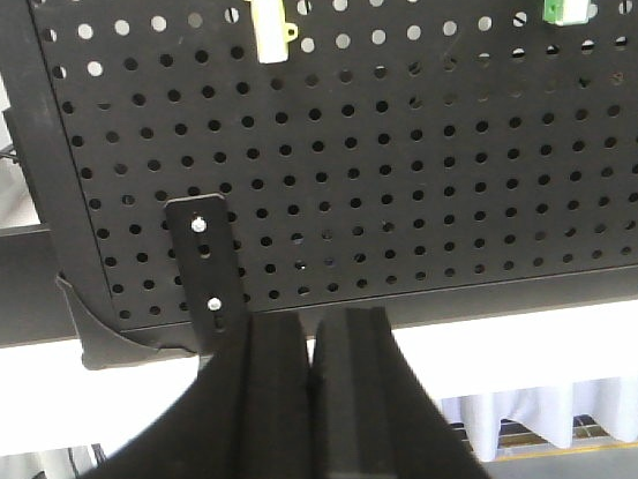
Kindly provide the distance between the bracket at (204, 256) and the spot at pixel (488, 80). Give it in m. 0.161 m
